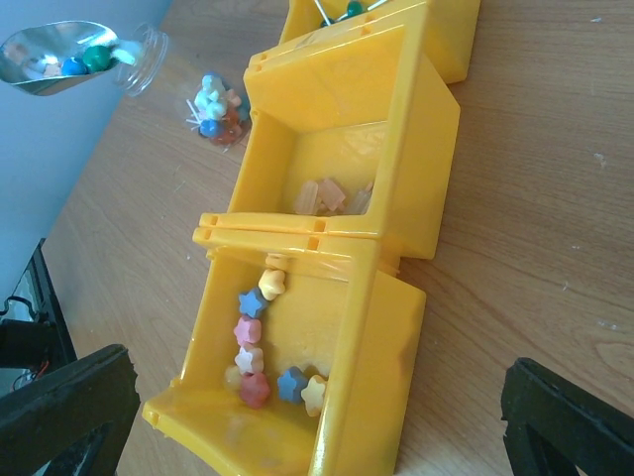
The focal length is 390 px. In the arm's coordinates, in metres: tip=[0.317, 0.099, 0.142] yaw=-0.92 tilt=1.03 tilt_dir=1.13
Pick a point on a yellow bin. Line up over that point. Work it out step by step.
Yellow bin: at (344, 322)
Where the gripper would land: (486, 391)
Error right in the picture ≈ -0.031 m
Error up in the picture ≈ 0.026 m
Picture right, in the arm's axes = (cos(yaw), sin(yaw)) = (cos(-0.92), sin(-0.92)) = (0.606, -0.796)
Picture up, in the arm's axes = (-sin(yaw), cos(yaw)) = (0.796, 0.606)
Move = error right · picture right + error up · picture up = -0.031 · (0.606, -0.796) + 0.026 · (0.796, 0.606) = (0.002, 0.040) m
New position = tip + move = (0.317, 0.099) + (0.002, 0.040) = (0.319, 0.139) m
Length of the move = √(0.002² + 0.040²) = 0.040 m
Already lined up (within 0.02 m)? 0.040 ≥ 0.02, so no
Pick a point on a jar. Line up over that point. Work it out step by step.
Jar: at (157, 74)
Where the gripper would land: (486, 391)
Error right in the picture ≈ -0.203 m
Error up in the picture ≈ 0.254 m
Picture right, in the arm's axes = (cos(yaw), sin(yaw)) = (cos(-0.92), sin(-0.92)) = (0.606, -0.796)
Picture up, in the arm's axes = (-sin(yaw), cos(yaw)) = (0.796, 0.606)
Move = error right · picture right + error up · picture up = -0.203 · (0.606, -0.796) + 0.254 · (0.796, 0.606) = (0.079, 0.316) m
New position = tip + move = (0.317, 0.099) + (0.079, 0.316) = (0.396, 0.415) m
Length of the move = √(0.079² + 0.316²) = 0.326 m
Already lined up (within 0.02 m)? 0.326 ≥ 0.02, so no
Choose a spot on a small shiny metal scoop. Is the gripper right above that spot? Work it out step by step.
Small shiny metal scoop: at (34, 54)
Where the gripper would land: (486, 391)
Error right in the picture ≈ -0.286 m
Error up in the picture ≈ 0.272 m
Picture right, in the arm's axes = (cos(yaw), sin(yaw)) = (cos(-0.92), sin(-0.92)) = (0.606, -0.796)
Picture up, in the arm's axes = (-sin(yaw), cos(yaw)) = (0.796, 0.606)
Move = error right · picture right + error up · picture up = -0.286 · (0.606, -0.796) + 0.272 · (0.796, 0.606) = (0.043, 0.392) m
New position = tip + move = (0.317, 0.099) + (0.043, 0.392) = (0.360, 0.491) m
Length of the move = √(0.043² + 0.392²) = 0.394 m
Lined up (within 0.02 m)? 0.394 ≥ 0.02, so no
